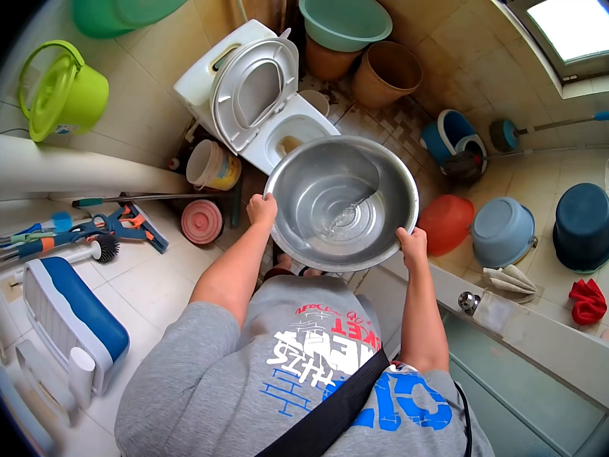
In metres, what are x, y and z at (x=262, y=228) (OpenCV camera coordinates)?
(-0.097, 0.000, 0.533)

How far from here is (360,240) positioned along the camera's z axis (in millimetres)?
681

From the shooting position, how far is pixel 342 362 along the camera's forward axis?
267 millimetres

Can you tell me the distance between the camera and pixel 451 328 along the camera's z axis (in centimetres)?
55.8

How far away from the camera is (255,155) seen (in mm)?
912

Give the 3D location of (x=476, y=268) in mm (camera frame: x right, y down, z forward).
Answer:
(772, 178, 841)

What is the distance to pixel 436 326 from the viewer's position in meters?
0.386

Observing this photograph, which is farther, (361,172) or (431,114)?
(431,114)

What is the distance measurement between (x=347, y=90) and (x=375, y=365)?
147.7 cm

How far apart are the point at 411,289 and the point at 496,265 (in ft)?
2.024

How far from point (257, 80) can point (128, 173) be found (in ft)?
2.041

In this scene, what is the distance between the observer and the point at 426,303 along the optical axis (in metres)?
0.424

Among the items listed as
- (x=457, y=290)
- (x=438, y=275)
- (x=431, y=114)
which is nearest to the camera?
(x=457, y=290)

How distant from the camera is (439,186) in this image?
4.773 feet

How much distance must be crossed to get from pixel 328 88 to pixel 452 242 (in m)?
1.158

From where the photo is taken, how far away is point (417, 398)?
0.191m

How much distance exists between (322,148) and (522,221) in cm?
83.2

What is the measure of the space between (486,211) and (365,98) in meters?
0.877

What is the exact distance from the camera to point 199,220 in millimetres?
1044

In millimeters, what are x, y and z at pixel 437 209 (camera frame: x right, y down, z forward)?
(729, -108, 1146)

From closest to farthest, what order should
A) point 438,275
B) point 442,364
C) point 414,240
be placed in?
1. point 442,364
2. point 414,240
3. point 438,275

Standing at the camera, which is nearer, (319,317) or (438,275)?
(319,317)

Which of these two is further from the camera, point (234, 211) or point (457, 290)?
point (234, 211)
